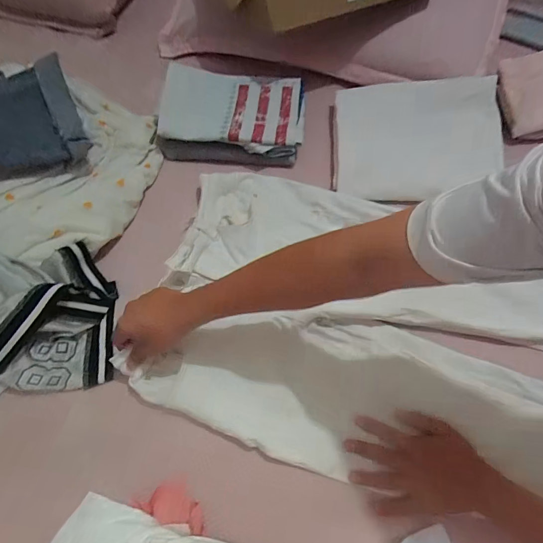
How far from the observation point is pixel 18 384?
1.544 ft

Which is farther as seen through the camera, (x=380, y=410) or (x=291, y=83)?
(x=291, y=83)

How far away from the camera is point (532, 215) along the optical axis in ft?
0.67

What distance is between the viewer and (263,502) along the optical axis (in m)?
0.43

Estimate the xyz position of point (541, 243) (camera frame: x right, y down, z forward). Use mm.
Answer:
(169, -17, 212)

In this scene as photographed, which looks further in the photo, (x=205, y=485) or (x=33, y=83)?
(x=33, y=83)

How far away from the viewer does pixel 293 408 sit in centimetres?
46.6

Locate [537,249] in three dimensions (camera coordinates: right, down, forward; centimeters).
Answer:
(17.0, -1.4, 21.5)

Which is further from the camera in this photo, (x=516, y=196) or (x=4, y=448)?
(x=4, y=448)

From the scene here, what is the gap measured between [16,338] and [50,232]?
165mm

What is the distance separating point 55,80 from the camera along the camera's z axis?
2.002 ft

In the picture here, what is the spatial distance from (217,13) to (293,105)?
31.4cm

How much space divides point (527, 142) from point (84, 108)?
839mm

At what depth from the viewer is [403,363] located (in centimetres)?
49.1

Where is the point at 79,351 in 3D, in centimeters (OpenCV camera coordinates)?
(-29.0, 12.1, 50.9)

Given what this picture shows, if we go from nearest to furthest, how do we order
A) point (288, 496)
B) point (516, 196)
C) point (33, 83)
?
point (516, 196)
point (288, 496)
point (33, 83)

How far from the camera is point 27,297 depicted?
1.566 ft

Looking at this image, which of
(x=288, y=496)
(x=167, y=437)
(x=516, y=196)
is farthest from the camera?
(x=167, y=437)

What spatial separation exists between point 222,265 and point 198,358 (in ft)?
0.51

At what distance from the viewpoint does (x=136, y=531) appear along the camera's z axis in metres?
0.40

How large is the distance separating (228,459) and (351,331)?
0.24 m

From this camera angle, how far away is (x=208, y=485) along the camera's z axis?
43.2 cm

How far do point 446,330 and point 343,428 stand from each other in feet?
0.69
